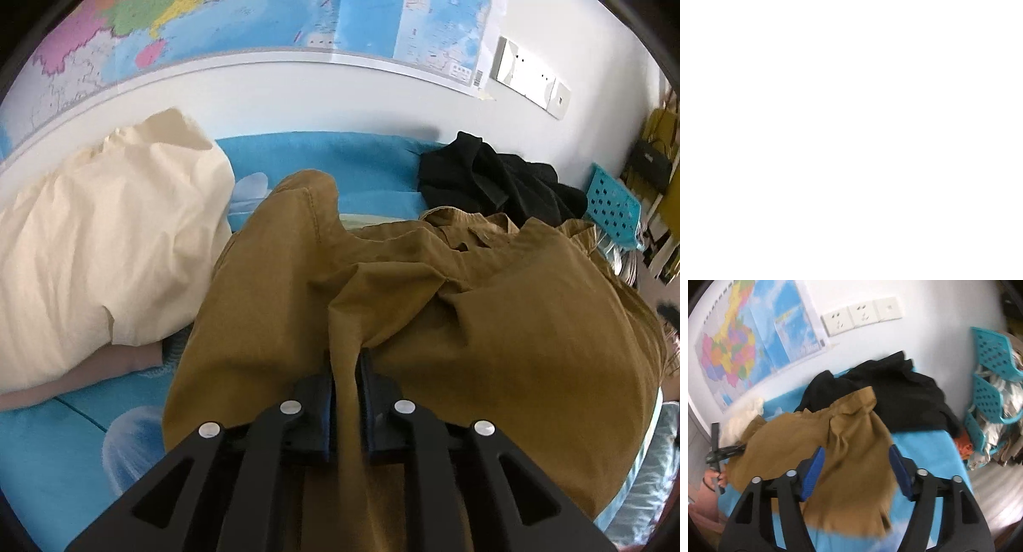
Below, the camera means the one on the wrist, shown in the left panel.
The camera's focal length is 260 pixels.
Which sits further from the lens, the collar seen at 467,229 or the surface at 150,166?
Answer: collar seen at 467,229
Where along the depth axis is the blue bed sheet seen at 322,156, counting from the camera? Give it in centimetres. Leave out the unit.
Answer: 30.4
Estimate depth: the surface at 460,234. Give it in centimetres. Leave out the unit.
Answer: 18.9
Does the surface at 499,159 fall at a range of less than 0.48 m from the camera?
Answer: yes
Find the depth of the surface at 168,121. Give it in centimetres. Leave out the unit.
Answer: 14.6
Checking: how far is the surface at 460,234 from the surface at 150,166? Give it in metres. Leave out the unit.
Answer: 0.231
